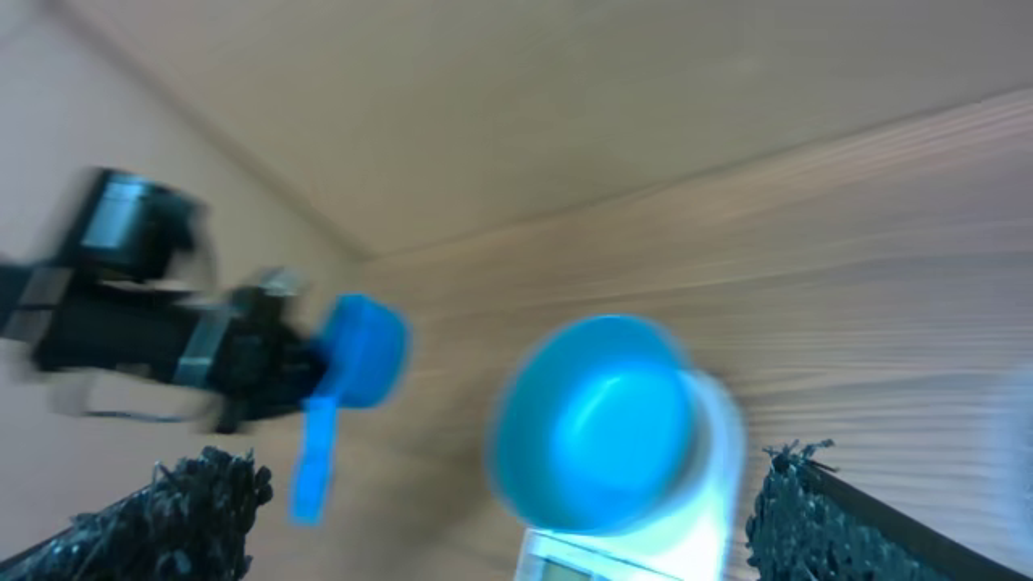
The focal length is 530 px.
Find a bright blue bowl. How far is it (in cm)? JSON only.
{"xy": [589, 443], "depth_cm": 43.3}
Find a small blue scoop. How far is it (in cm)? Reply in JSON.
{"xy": [363, 339], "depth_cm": 38.2}
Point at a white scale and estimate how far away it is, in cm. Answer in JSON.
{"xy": [672, 549], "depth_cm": 35.9}
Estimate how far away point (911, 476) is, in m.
0.318
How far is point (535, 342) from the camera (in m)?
0.600
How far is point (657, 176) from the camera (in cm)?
62.1
